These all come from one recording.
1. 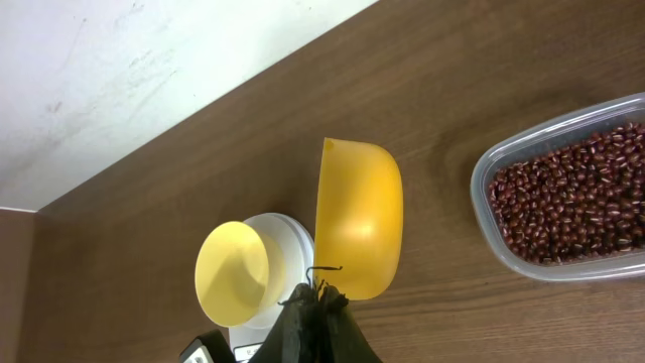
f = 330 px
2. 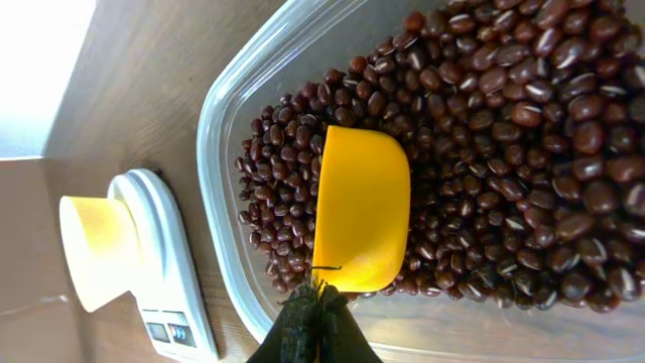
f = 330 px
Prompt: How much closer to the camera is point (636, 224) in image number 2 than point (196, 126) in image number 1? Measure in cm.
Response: 55.3

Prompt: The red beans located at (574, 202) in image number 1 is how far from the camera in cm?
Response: 26.4

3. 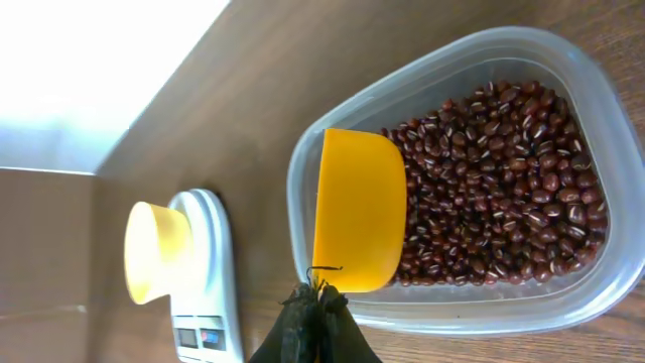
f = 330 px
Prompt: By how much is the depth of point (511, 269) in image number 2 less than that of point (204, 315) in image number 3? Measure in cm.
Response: 29.7

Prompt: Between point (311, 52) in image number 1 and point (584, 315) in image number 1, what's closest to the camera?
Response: point (584, 315) in image number 1

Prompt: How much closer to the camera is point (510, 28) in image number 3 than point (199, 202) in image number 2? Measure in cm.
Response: 19.3

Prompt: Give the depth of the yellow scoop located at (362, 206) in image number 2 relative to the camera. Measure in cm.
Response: 10.2

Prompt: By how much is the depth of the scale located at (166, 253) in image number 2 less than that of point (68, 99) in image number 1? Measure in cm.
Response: 22.2

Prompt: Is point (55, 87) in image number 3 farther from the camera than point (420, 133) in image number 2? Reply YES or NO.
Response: YES

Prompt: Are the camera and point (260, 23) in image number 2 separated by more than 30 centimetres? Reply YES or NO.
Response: NO

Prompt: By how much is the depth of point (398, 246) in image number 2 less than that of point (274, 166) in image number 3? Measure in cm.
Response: 24.9

